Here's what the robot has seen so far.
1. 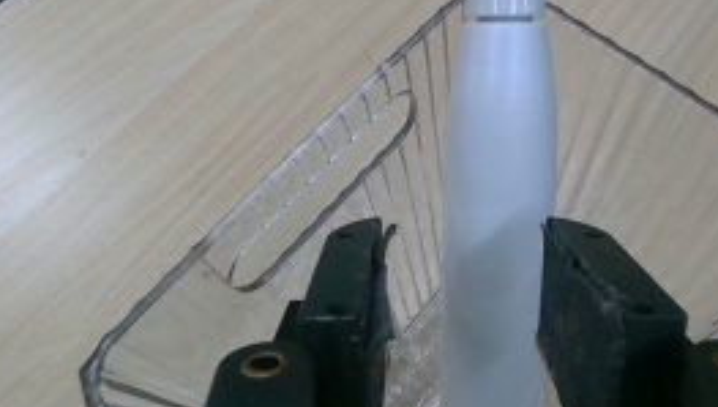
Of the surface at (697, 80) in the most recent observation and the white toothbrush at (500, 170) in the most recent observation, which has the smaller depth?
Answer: white toothbrush at (500, 170) in the most recent observation
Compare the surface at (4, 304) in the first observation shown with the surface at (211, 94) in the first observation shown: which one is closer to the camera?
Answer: surface at (4, 304) in the first observation shown
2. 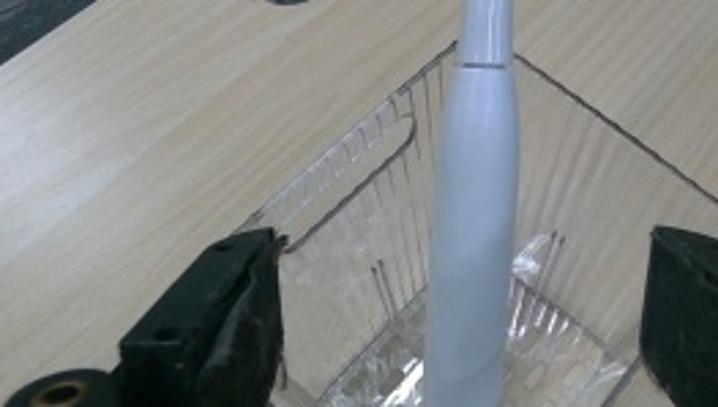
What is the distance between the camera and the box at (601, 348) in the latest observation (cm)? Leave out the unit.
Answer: 23.0
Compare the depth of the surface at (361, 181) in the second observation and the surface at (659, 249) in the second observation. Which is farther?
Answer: surface at (361, 181) in the second observation
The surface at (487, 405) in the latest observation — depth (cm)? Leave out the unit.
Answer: 17.0
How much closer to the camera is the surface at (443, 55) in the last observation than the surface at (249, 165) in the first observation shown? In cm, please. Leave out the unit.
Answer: 9.0
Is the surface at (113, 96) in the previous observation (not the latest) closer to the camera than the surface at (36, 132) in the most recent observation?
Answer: Yes
